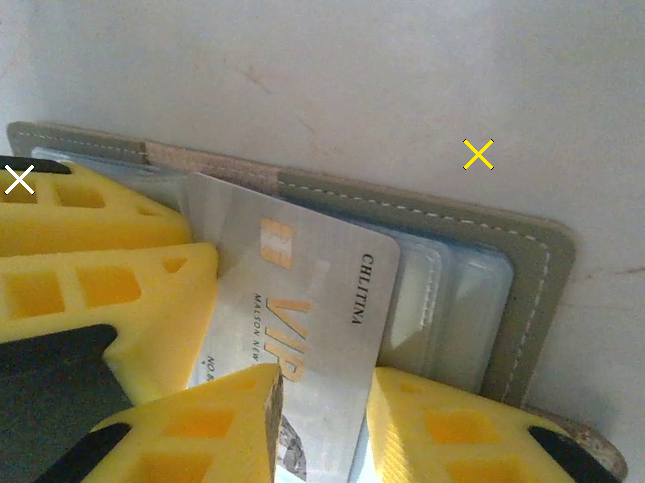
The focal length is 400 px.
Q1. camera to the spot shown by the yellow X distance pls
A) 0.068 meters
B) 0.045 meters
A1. A) 0.068 meters

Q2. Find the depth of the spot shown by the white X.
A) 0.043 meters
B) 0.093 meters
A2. B) 0.093 meters

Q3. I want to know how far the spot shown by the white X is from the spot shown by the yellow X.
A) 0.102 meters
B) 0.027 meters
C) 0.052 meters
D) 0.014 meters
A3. A) 0.102 meters

